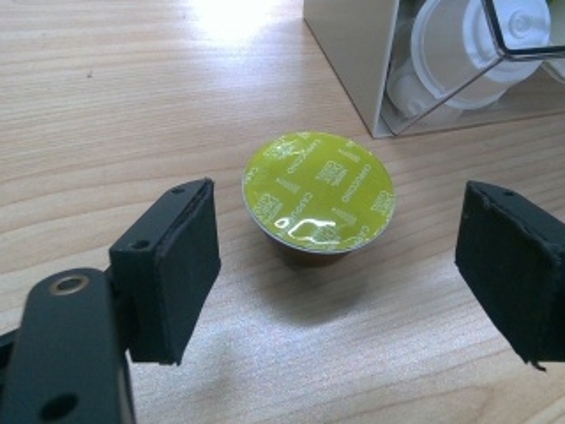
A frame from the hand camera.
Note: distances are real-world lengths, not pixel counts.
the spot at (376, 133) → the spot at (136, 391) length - 16 centimeters.
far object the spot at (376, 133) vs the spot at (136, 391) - The spot at (376, 133).
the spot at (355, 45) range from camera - 20 centimeters.
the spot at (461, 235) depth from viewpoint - 11 centimeters.
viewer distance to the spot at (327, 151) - 14 centimeters.
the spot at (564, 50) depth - 12 centimeters.
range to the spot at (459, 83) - 15 centimeters.
